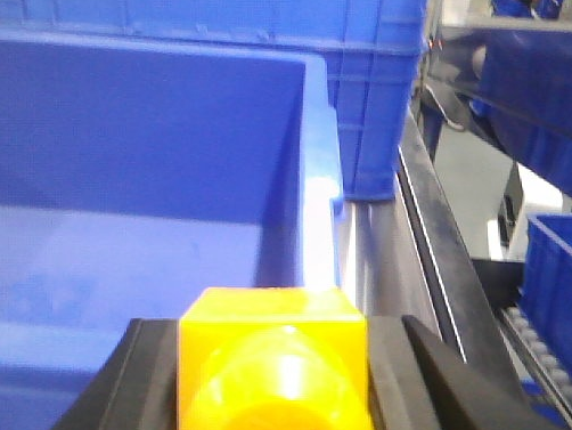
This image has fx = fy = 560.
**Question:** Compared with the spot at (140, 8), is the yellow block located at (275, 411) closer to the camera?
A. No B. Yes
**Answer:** B

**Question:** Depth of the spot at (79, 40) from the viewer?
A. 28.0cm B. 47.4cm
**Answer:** B

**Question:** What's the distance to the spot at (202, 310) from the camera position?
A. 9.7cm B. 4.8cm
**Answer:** A

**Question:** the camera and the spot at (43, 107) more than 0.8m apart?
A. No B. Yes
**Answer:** A

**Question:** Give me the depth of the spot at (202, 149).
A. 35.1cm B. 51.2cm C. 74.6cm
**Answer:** B

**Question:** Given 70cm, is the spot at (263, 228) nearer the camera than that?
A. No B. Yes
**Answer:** B

